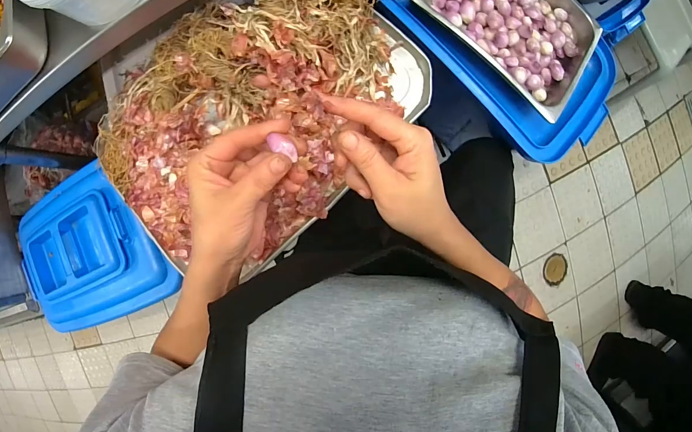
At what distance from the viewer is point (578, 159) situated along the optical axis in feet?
3.466

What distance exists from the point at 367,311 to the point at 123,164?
0.428 m

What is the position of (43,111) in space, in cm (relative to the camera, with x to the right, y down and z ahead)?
(-117.3, -41.0, 99.7)

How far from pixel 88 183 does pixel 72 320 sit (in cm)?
33.1

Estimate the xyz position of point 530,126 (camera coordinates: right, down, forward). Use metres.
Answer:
(0.333, -0.143, 0.555)

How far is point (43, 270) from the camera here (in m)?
0.594

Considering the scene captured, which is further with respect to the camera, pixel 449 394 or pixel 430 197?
pixel 430 197

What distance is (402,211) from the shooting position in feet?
0.863

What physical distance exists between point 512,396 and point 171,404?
21.8cm

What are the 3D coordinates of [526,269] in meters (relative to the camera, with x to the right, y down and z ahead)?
(0.627, 0.186, 1.103)

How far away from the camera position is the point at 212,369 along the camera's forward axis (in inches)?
8.07

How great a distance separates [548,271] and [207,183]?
47.06 inches

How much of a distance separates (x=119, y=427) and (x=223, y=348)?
95mm

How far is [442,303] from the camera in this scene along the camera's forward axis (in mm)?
257

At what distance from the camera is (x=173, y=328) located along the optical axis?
316 millimetres

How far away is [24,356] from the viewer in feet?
4.158

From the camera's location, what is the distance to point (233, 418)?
7.10 inches

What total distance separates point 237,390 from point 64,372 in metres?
1.734

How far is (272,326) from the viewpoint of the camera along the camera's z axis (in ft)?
0.784
